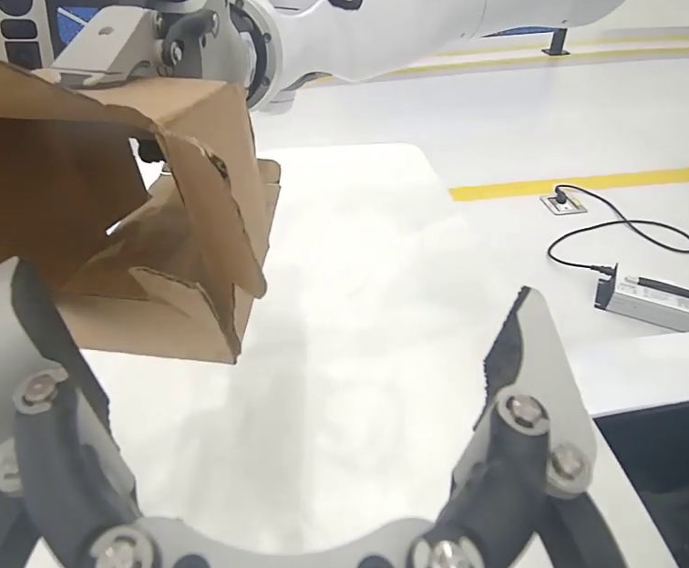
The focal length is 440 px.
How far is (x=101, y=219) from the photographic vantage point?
18.7 centimetres

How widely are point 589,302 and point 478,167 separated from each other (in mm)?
841

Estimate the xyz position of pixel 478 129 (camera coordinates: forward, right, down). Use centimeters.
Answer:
(221.4, 65.9, -76.8)

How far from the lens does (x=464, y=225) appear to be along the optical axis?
1.688 ft

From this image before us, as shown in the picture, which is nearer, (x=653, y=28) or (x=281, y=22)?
(x=281, y=22)

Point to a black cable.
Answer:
(597, 270)

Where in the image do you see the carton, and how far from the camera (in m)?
(6, 181), 0.136 m

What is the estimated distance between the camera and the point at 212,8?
194 mm

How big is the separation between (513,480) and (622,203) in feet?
6.231

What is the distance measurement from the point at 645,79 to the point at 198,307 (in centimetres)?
333.7

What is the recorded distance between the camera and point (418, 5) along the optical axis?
1.066ft

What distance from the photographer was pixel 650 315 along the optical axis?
1199 millimetres

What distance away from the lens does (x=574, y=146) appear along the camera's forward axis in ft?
6.653

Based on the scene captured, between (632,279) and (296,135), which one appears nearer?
(632,279)

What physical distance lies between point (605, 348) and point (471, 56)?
3.025 metres

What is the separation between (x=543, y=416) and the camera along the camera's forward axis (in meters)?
0.087

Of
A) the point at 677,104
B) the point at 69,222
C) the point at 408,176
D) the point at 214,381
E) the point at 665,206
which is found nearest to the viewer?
the point at 69,222

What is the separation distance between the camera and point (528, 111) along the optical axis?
2356 mm

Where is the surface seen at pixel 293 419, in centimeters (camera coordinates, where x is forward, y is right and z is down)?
(31.4, -3.7, 9.7)
